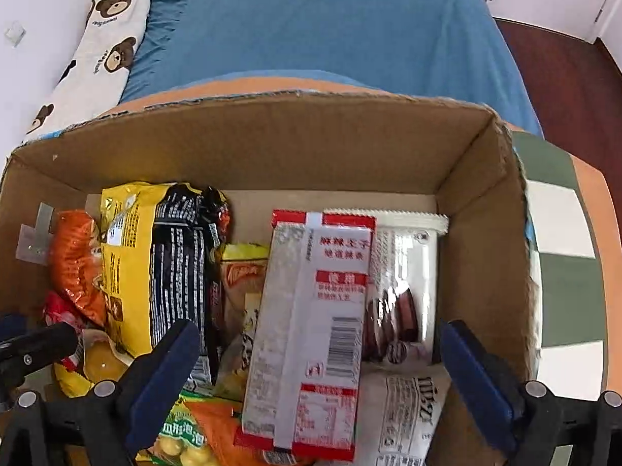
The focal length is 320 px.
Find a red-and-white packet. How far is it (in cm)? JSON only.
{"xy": [299, 406], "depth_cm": 13.1}
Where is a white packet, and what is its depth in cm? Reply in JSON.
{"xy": [398, 406], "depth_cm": 13.7}
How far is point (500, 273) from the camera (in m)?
0.122
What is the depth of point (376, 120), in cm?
13.3
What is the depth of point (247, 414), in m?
0.131
